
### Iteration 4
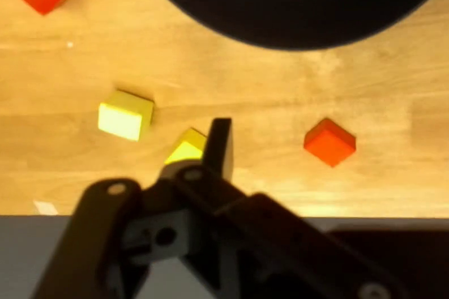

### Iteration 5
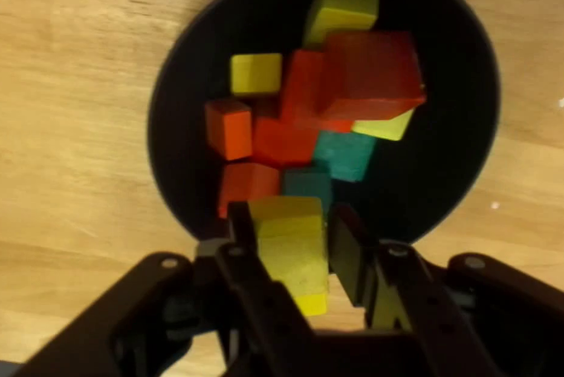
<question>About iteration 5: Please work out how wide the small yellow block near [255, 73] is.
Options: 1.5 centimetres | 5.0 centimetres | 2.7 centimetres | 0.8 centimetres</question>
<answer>2.7 centimetres</answer>
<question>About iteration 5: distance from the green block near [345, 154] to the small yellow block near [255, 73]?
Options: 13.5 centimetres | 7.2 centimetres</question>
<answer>7.2 centimetres</answer>
